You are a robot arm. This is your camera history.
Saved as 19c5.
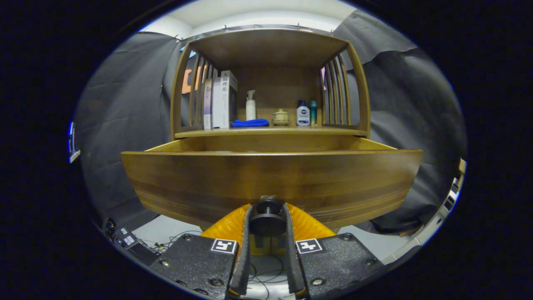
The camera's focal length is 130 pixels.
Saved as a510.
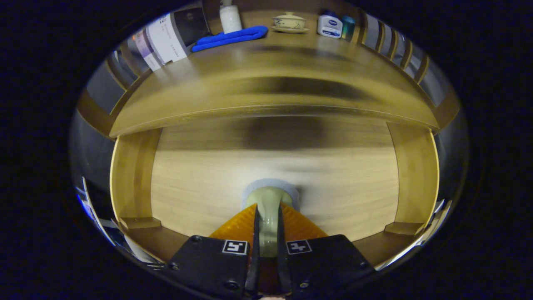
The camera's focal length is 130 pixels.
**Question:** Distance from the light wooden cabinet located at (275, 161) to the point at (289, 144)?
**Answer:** Roughly 3.9 centimeters

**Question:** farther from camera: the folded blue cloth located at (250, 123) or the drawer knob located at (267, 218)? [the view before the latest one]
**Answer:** The folded blue cloth

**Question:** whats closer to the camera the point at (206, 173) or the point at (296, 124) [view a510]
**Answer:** The point at (206, 173)

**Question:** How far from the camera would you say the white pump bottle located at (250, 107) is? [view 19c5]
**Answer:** Roughly 57.2 centimeters

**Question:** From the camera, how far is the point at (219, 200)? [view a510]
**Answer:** Roughly 17.9 centimeters

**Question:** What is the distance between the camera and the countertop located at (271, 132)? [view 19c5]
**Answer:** Roughly 29.8 centimeters

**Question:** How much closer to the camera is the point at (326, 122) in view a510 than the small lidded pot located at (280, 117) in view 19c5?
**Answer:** 32.8 centimeters

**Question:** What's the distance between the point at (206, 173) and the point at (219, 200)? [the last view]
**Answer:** Roughly 5.3 centimeters

